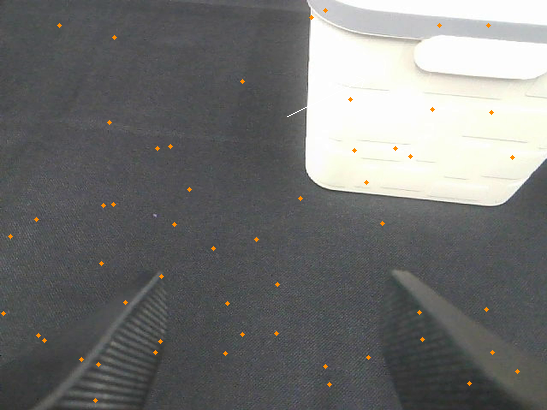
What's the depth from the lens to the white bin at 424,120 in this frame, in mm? Close to 346 mm.
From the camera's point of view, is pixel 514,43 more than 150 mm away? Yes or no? yes
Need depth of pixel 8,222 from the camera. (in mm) I'd estimate 417 mm.
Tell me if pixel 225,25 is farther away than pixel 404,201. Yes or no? yes
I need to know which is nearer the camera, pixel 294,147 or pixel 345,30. Pixel 345,30 is the nearer one.
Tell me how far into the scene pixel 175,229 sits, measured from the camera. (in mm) About 416 mm from the camera.
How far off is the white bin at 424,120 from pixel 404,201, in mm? About 117 mm, straight-line.
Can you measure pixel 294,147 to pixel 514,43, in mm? 251 mm or so.
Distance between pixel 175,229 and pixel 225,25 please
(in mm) About 362 mm.
